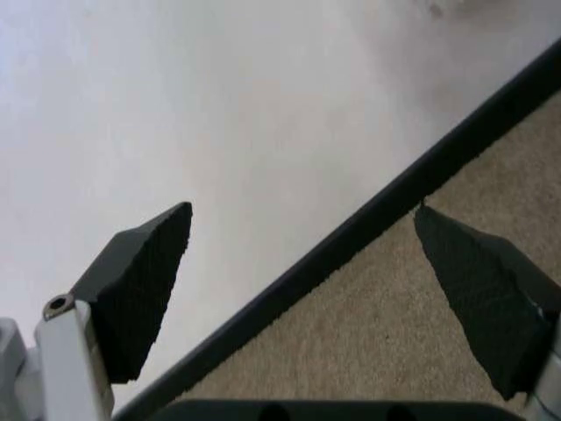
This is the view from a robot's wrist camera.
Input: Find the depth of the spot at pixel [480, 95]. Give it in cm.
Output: 36.8 cm
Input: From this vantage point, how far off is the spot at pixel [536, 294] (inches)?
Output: 3.0 in
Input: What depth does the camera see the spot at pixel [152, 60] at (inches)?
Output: 11.7 in
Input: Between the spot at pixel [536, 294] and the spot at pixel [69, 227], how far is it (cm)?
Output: 43.5 cm
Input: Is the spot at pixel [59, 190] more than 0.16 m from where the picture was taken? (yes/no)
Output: yes
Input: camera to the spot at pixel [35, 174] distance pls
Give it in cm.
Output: 32.5 cm
